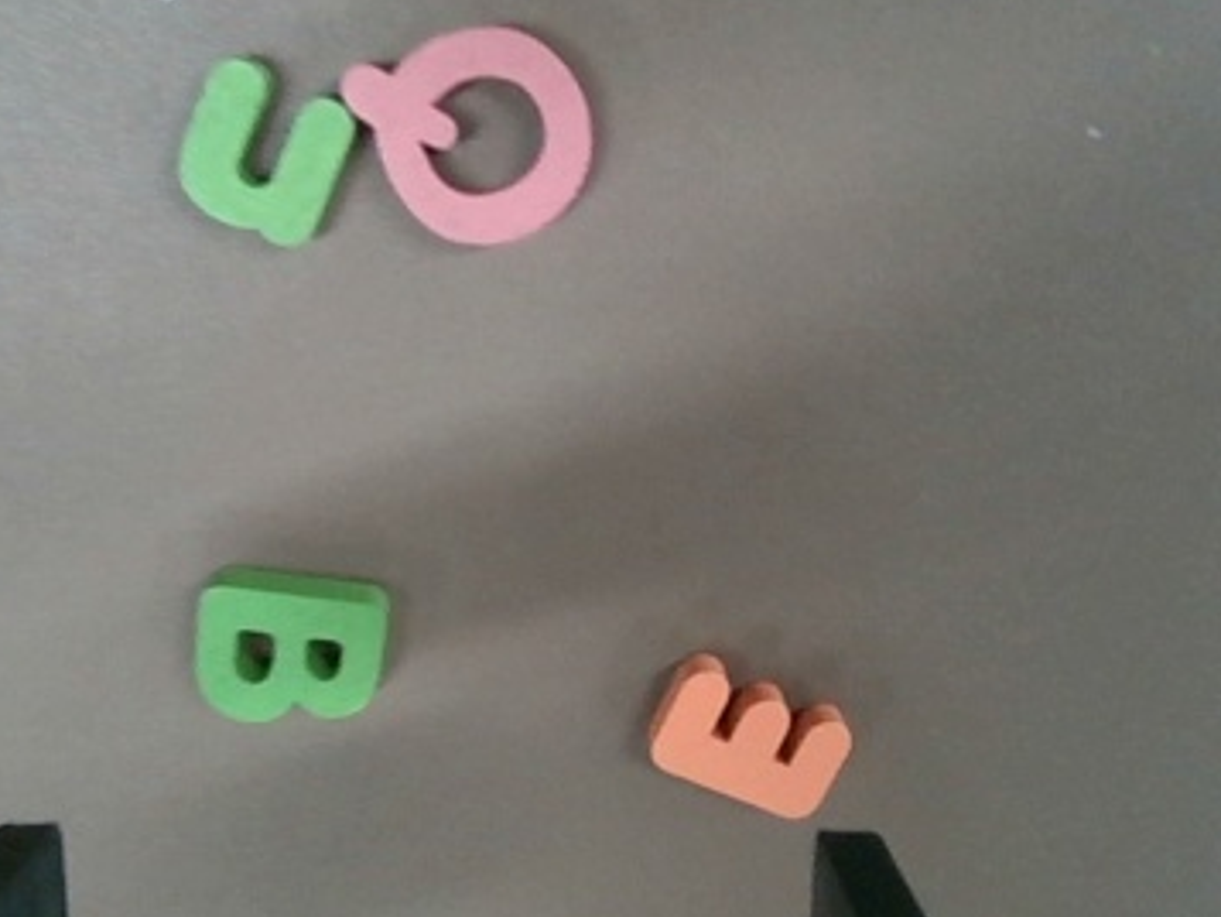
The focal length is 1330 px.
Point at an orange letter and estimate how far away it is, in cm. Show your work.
Location: (750, 733)
Edges: (658, 702), (838, 776)
Apparent size = sqrt((838 - 658)**2 + (776 - 702)**2) = 195 px
Actual size ~ 3.4 cm
Depth = focal length * actual size / apparent size = 1330 * 3.4 / 195 = 23.2 cm
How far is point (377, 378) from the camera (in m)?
0.22
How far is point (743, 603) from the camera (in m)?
0.23
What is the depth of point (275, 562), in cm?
22.8
